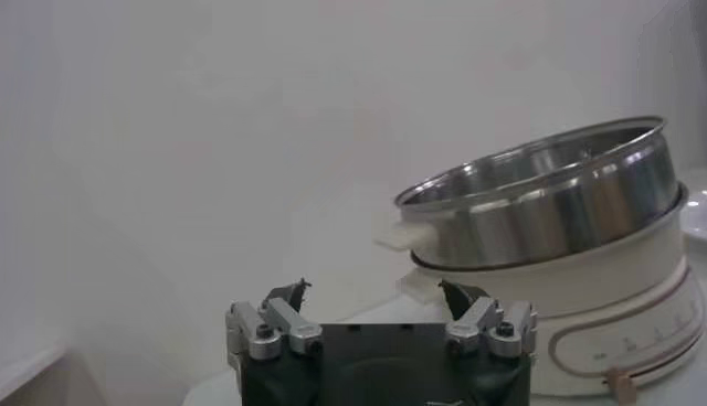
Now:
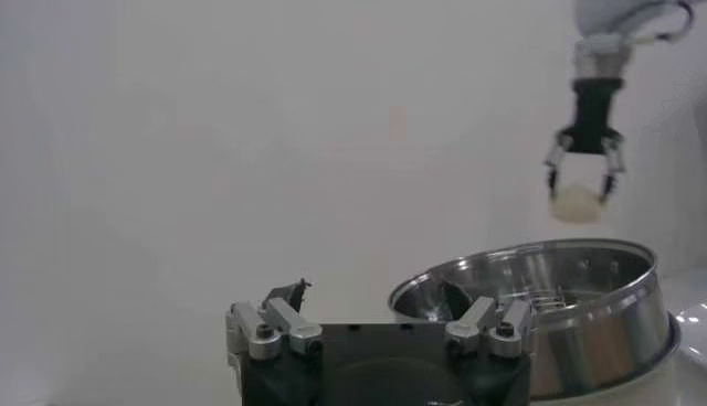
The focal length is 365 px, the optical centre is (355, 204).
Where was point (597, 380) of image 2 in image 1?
[602, 235]
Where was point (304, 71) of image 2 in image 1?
out of view
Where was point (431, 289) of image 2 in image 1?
[436, 194]
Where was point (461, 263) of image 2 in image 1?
[466, 168]
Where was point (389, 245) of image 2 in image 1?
[391, 165]
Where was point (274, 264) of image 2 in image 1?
[278, 191]
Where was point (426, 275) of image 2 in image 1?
[431, 182]
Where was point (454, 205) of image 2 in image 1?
[455, 121]
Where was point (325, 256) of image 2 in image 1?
[328, 180]
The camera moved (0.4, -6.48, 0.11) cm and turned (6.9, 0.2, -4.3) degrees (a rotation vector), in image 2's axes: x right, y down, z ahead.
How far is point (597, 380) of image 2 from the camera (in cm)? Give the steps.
Match in image 1: (602, 235)
Lens distortion: small
Without the rotation = (602, 235) rotated by (-6.9, -0.2, 4.3) degrees = (601, 299)
Shift in y = 299 − 380 = -81 px
Pixels from centre = 299 − 204 = 95 px
Depth = (focal length × move down − pixels from centre × move ahead) ÷ shift = (365 × (-6.48) − 95 × 0.11) ÷ (-81) = (-2365.2 − 10.45) ÷ (-81) = -2375.65 ÷ (-81) = 29.3 cm
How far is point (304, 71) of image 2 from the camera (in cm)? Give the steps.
Match in image 1: out of view, so can't triangulate
Estimated depth ≈ 66.9 cm
